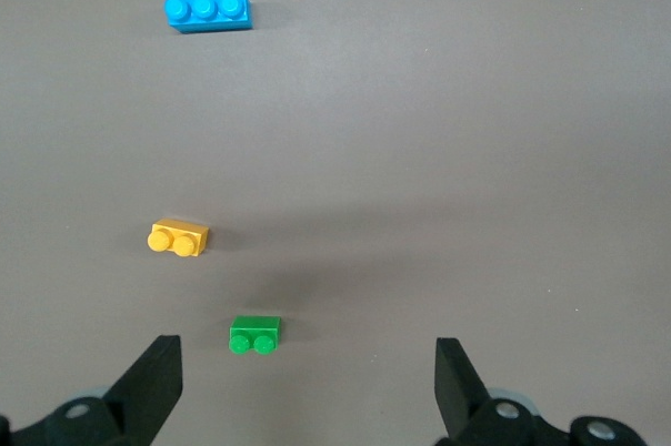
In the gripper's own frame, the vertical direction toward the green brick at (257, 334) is down.
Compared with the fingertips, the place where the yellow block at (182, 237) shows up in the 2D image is higher.
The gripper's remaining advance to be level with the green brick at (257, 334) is 15 in.
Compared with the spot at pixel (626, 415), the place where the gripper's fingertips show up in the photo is higher.
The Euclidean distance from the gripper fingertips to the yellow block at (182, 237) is 16 in.
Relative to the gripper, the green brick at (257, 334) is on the left.
